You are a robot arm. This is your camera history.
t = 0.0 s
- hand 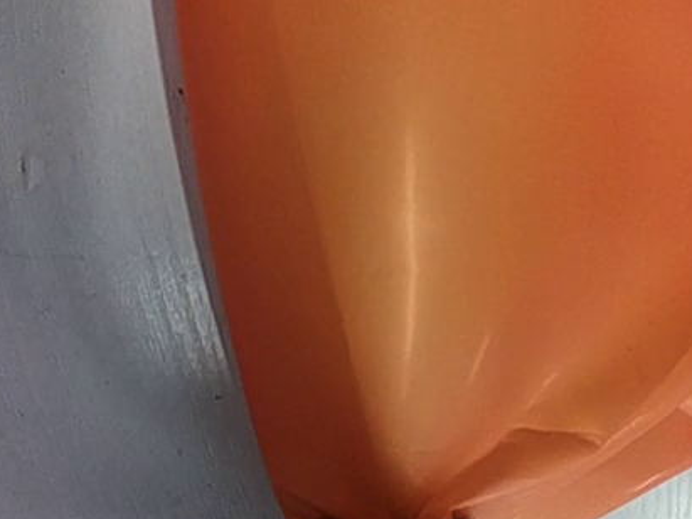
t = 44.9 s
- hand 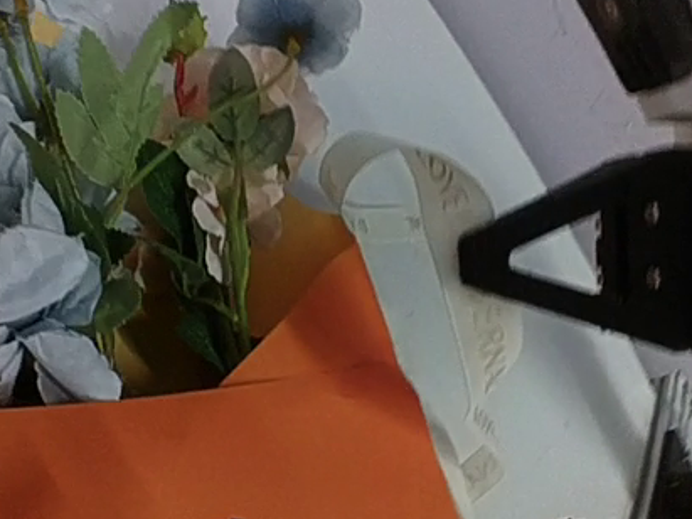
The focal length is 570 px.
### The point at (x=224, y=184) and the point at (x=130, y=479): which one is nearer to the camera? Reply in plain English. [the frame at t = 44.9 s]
The point at (x=130, y=479) is the nearer one.

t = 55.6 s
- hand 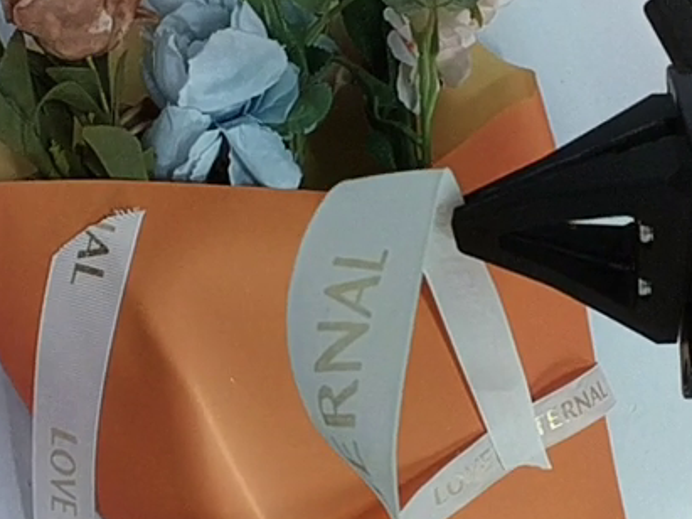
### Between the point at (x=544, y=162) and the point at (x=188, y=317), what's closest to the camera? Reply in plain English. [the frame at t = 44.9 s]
The point at (x=188, y=317).

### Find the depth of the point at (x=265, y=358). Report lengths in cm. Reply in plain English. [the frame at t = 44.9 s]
The camera is 21.4cm from the point at (x=265, y=358).

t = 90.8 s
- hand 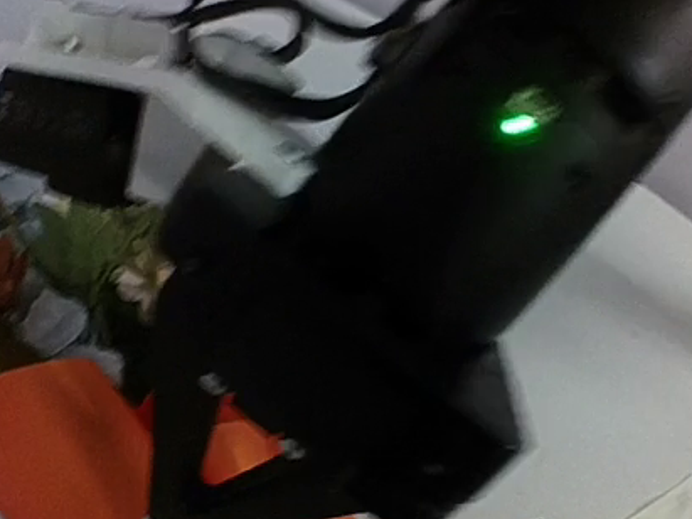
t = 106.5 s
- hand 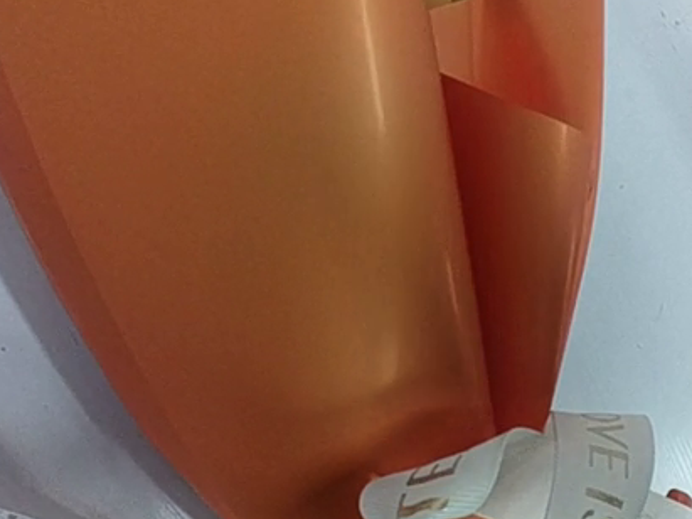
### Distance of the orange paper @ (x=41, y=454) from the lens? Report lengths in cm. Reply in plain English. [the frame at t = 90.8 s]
18.7cm, roughly.

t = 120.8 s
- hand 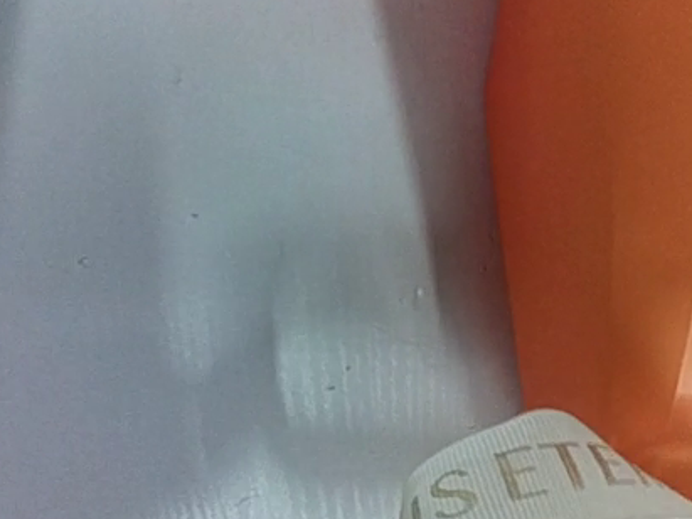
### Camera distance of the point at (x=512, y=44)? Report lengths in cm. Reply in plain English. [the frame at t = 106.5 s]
The point at (x=512, y=44) sits about 16.5cm away.

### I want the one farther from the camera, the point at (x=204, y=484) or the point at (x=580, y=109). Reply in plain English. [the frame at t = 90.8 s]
the point at (x=204, y=484)

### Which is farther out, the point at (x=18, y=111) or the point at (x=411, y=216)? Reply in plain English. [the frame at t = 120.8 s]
It would be the point at (x=411, y=216).

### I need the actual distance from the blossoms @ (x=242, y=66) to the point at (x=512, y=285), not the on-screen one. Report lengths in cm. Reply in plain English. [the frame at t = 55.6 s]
Close to 15.0cm.

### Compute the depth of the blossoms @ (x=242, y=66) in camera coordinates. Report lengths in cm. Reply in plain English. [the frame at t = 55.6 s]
Depth: 16.7cm.

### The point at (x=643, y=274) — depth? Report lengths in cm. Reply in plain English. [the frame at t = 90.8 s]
It's 48.0cm away.

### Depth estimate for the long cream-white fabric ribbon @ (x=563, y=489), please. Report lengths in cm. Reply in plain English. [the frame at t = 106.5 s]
Roughly 10.0cm from the viewpoint.

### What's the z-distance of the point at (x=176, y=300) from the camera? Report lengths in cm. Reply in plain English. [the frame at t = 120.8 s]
Approximately 11.1cm.

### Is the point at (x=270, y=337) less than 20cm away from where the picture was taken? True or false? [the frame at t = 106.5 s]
true

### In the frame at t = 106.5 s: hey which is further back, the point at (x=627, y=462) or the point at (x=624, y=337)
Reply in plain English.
The point at (x=624, y=337), it's more distant.

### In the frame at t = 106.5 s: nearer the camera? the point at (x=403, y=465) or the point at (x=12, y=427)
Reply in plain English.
It looks like the point at (x=403, y=465) is nearer.

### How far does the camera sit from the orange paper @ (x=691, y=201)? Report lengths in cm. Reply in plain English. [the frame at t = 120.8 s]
8.3cm from the camera.

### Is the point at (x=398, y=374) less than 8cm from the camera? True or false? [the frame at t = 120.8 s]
false

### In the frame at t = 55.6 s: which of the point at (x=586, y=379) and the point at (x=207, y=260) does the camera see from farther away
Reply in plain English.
The point at (x=586, y=379) is the more distant one.

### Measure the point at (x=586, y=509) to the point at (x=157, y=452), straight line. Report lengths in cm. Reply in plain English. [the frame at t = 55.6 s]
Estimated: 20.0cm.

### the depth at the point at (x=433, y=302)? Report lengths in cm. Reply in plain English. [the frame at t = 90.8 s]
Around 9.7cm.

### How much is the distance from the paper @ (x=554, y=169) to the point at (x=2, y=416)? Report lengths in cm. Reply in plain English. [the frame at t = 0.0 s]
Around 10.1cm, point to point.

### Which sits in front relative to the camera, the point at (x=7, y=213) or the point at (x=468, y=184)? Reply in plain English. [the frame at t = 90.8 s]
Closer: the point at (x=468, y=184)

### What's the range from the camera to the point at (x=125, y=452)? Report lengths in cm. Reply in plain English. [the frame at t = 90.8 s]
Around 19.8cm.

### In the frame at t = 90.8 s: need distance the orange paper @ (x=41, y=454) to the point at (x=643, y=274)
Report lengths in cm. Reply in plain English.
I get 49.1cm.

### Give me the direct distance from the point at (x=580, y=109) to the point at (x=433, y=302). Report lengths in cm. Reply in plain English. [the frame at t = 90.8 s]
About 4.1cm, straight-line.

